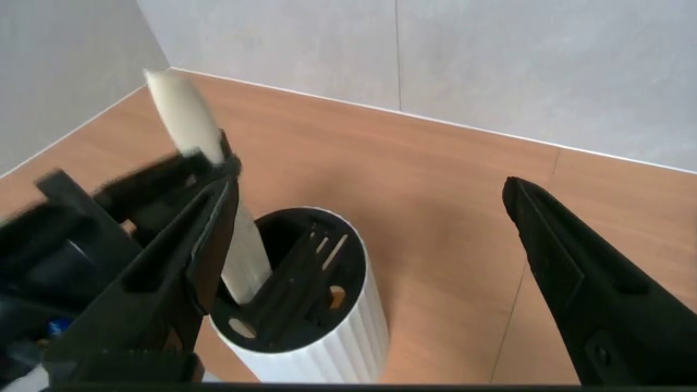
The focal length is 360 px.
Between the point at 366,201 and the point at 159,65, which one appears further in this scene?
the point at 159,65

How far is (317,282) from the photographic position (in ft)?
1.01

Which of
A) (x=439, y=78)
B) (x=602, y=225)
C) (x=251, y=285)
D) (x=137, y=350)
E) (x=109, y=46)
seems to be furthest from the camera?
(x=109, y=46)

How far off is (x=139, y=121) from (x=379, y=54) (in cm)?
68.7

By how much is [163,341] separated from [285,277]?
241 millimetres

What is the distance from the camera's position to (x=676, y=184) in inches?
21.24

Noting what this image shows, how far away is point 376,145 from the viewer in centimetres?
71.9

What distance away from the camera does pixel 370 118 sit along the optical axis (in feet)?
2.59

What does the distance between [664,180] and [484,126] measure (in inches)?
11.38

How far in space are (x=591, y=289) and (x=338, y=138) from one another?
0.69 m

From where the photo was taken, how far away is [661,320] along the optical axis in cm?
6.8

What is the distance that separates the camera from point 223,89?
988 mm

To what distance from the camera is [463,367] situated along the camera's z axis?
1.345 feet

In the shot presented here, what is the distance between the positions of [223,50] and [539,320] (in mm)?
928

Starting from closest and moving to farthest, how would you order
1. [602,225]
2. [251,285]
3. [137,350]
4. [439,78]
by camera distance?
1. [137,350]
2. [251,285]
3. [602,225]
4. [439,78]

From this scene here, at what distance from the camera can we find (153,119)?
0.96m

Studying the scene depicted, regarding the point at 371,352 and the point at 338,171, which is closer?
the point at 371,352

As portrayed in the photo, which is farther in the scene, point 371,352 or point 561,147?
point 561,147

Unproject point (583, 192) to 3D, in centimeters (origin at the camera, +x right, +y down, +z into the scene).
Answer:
(37.1, -0.3, 55.8)

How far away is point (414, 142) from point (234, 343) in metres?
0.53

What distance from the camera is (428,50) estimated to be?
25.22 inches

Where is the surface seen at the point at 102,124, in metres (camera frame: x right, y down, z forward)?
(-0.680, -0.193, 0.984)

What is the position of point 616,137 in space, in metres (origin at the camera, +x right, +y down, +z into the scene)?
(0.441, -0.092, 0.579)
